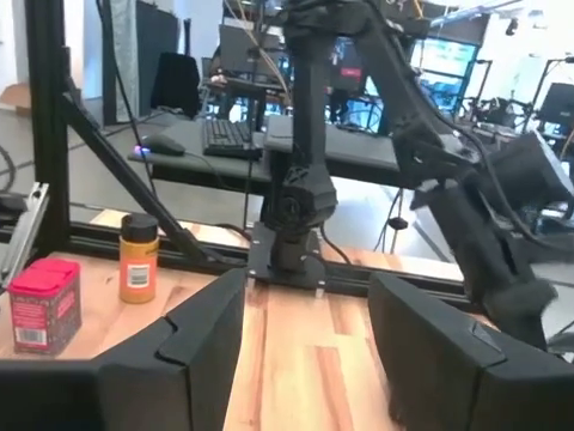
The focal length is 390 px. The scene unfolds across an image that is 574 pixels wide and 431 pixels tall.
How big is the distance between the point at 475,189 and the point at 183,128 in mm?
1026

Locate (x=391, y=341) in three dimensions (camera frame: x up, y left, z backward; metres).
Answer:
(-0.029, -0.024, -0.089)

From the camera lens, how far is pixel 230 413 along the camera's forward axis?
372 millimetres

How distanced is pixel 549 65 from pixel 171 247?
4.83m

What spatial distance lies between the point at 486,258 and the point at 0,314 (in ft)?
1.78

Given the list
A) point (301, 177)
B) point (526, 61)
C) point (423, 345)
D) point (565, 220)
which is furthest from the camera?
point (526, 61)

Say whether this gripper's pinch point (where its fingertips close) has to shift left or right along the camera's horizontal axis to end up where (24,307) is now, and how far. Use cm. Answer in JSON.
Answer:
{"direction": "left", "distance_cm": 26.5}

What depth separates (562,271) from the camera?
322.6 cm

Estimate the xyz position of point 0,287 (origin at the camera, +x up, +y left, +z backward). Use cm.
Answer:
(-9.2, 36.5, -48.2)

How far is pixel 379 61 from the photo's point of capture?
466 mm

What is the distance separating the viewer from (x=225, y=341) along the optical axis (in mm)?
82

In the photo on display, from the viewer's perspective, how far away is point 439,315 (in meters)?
0.08

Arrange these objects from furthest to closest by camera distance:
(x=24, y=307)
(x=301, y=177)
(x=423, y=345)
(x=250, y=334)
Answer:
(x=301, y=177) → (x=250, y=334) → (x=24, y=307) → (x=423, y=345)

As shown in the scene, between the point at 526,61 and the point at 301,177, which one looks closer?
the point at 301,177

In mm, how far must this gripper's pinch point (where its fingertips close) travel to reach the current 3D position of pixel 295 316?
447

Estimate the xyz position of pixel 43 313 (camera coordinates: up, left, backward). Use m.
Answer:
(-0.096, 0.239, -0.373)

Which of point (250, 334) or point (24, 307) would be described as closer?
point (24, 307)

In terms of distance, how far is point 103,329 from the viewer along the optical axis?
44.7 centimetres

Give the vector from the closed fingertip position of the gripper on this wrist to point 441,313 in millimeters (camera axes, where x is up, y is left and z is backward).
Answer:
(0, -23, 32)

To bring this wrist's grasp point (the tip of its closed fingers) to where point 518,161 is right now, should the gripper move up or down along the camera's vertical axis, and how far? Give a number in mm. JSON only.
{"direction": "up", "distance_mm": 72}

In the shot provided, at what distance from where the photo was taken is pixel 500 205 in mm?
395

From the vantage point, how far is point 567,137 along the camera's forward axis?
3.69 metres

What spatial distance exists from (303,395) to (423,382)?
1.222 feet

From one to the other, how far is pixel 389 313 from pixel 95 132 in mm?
541

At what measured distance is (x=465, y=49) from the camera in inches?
168.61

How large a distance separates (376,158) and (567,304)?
97.14 inches

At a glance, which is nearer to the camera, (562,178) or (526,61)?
(562,178)
